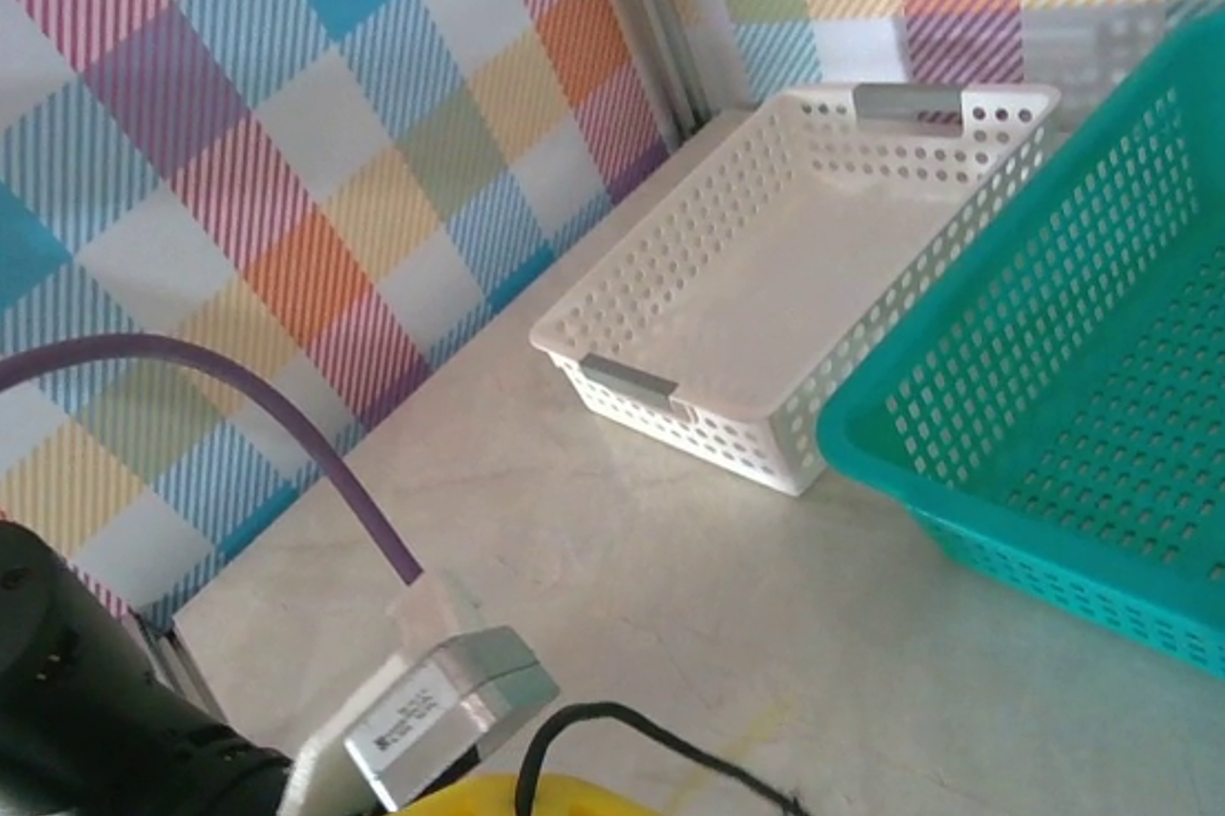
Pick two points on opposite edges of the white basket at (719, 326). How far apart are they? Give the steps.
Physical size ≈ 29.3 cm
Edge pixels: (652, 434), (901, 84)
Apparent size = √((901 - 652)² + (434 - 84)²) = 430 px
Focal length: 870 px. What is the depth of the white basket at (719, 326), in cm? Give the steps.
Distance = focal length × physical size / apparent size = 870 × 29.3 / 430 = 59.3 cm
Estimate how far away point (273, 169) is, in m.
0.691
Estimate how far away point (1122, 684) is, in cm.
36.8
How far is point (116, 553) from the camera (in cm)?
73.4
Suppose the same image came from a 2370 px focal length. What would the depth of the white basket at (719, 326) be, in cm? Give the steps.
Distance = focal length × physical size / apparent size = 2370 × 29.3 / 430 = 161.5 cm
